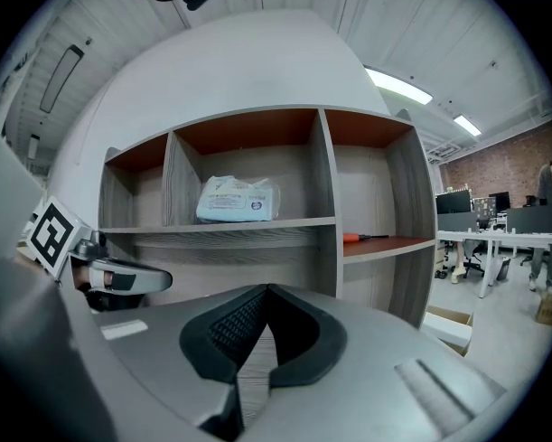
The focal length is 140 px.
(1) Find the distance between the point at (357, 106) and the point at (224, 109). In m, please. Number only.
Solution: 0.438
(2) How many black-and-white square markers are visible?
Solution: There is one black-and-white square marker.
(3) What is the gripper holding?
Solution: The gripper isn't holding anything.
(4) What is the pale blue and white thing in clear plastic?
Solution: A soft plastic-wrapped pack
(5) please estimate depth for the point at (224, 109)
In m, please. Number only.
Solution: 0.343
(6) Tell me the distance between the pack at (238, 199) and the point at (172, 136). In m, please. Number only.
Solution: 0.207
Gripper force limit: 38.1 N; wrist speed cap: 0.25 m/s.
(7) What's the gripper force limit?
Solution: 38.1 N
